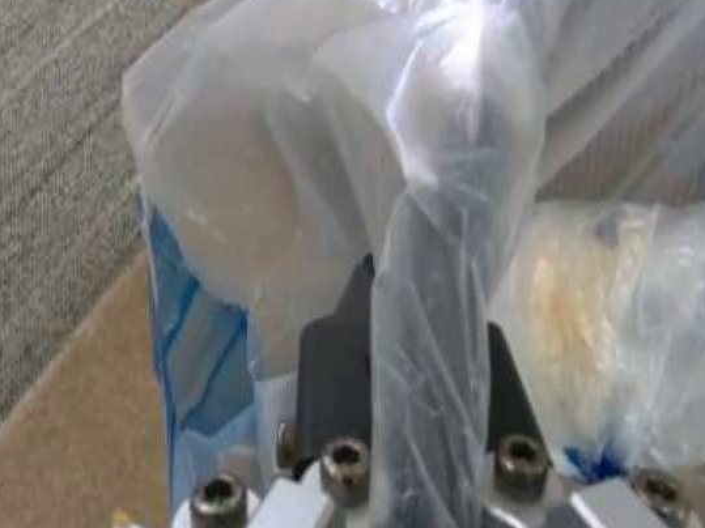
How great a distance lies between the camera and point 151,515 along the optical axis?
42.7cm

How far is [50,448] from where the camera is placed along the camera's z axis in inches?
16.94

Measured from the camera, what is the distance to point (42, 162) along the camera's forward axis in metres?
0.53

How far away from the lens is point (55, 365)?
0.46 metres

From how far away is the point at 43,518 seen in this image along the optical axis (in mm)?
409

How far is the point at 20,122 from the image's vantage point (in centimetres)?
53.6

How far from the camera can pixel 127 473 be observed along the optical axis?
17.20 inches

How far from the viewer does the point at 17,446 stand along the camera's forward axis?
0.42 metres
